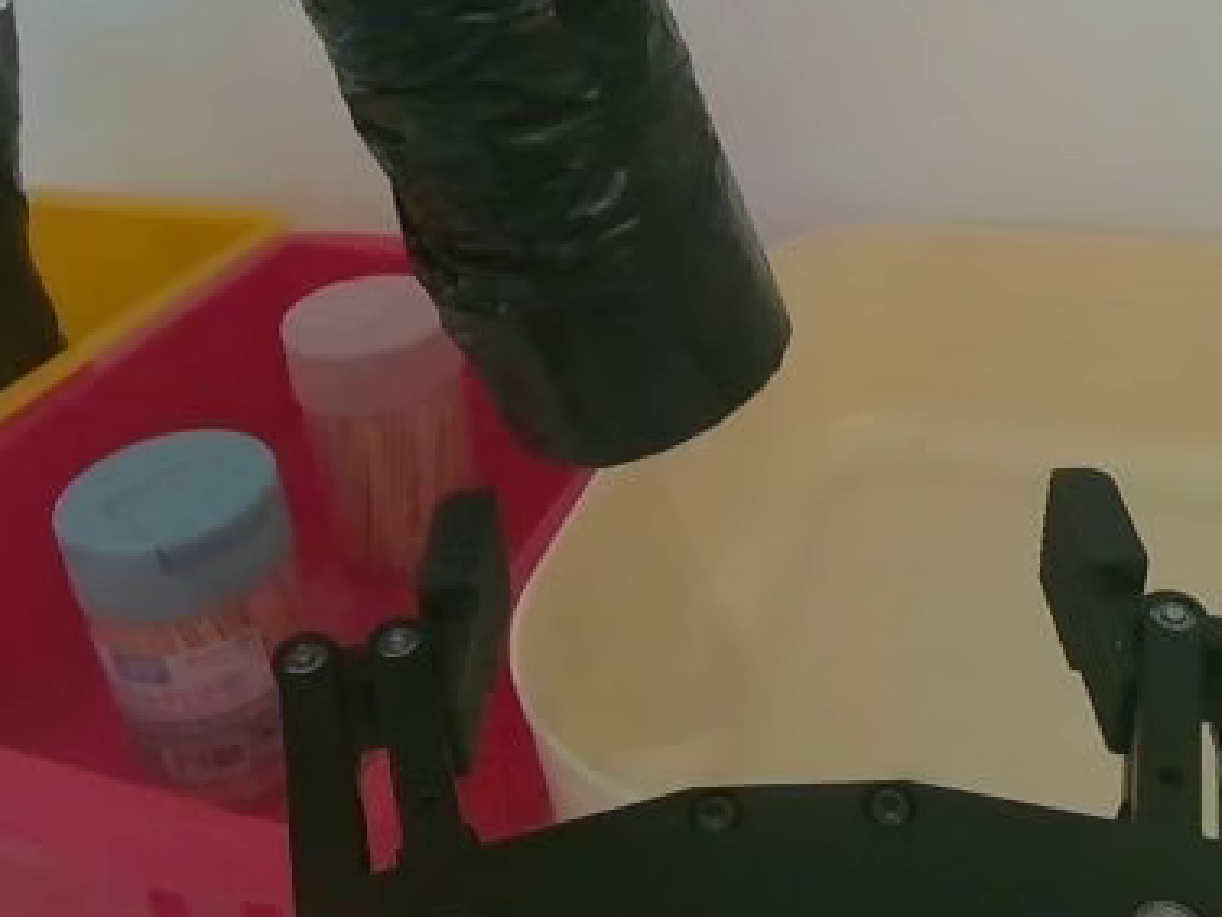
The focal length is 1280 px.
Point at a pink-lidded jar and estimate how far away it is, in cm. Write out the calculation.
Pixel: (375, 365)
Opposite edges: (317, 448), (467, 405)
Apparent size = sqrt((467 - 317)**2 + (448 - 405)**2) = 156 px
Actual size ~ 4.4 cm
Distance from the camera = focal length * actual size / apparent size = 1280 * 4.4 / 156 = 36.1 cm
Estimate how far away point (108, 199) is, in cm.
50.7
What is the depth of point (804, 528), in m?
0.405
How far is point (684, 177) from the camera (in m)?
0.164
